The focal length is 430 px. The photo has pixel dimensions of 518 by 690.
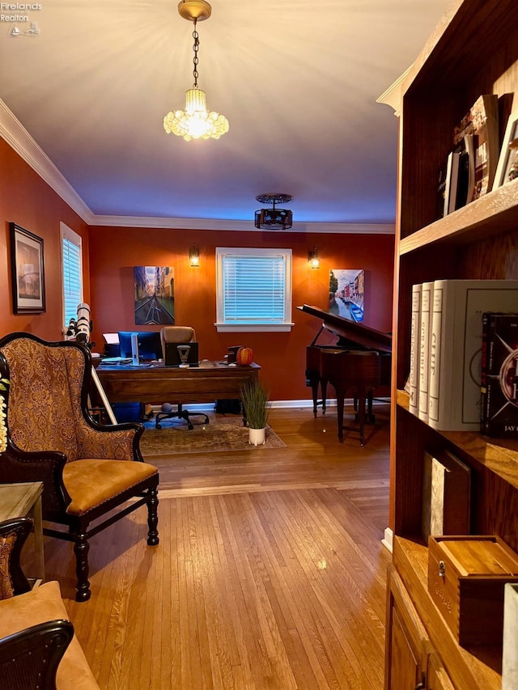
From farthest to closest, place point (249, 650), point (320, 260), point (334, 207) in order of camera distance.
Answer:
point (320, 260) → point (334, 207) → point (249, 650)

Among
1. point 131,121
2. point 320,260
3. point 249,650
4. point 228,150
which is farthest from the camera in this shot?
point 320,260

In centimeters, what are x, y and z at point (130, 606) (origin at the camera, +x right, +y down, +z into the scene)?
(-63, 127, 211)

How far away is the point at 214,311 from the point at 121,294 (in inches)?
51.3

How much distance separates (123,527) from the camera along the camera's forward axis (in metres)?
2.90

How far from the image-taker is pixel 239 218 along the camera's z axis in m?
6.01

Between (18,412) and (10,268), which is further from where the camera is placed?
(10,268)

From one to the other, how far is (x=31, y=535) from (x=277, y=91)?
9.04 ft

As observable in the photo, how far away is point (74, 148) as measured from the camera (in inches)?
132

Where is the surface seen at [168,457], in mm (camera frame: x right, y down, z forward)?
(-879, 1096, 4223)

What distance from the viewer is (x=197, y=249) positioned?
611 cm

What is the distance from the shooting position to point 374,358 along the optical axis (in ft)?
14.3

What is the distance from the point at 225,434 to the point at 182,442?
53 centimetres

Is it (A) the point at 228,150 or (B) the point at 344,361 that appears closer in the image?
(A) the point at 228,150

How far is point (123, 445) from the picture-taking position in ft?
8.95

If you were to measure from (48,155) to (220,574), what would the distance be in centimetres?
336

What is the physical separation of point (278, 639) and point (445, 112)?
2.12m

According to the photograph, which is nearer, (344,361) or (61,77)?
(61,77)

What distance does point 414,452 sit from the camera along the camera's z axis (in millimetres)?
1277

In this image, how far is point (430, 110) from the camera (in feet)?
3.99

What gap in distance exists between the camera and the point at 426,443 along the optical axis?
4.21 feet

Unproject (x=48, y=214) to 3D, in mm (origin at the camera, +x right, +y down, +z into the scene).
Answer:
(-1897, -1177, 3914)

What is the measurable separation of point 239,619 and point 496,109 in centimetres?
219
